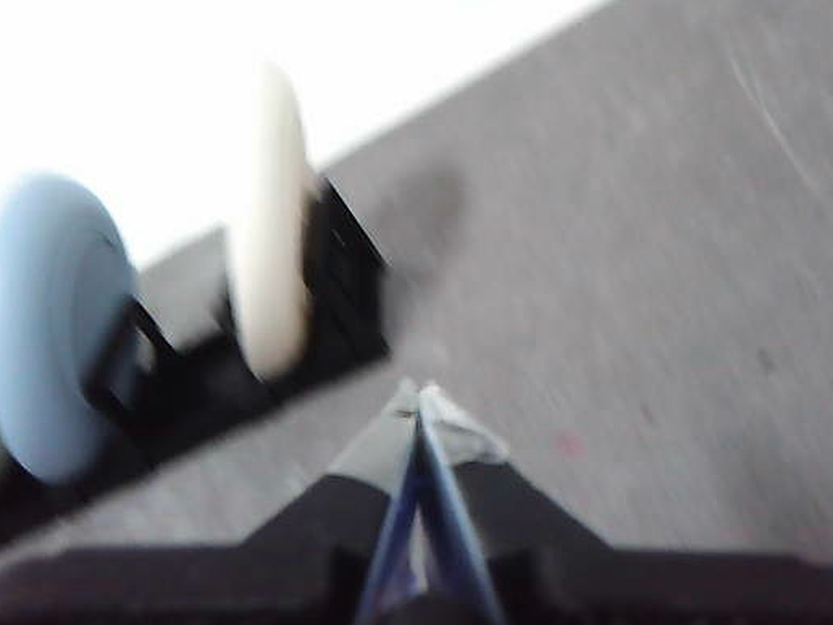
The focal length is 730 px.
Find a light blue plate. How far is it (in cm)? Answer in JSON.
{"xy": [57, 275], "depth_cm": 43.4}
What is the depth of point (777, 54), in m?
0.49
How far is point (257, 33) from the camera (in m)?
0.75
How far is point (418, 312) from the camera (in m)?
0.47
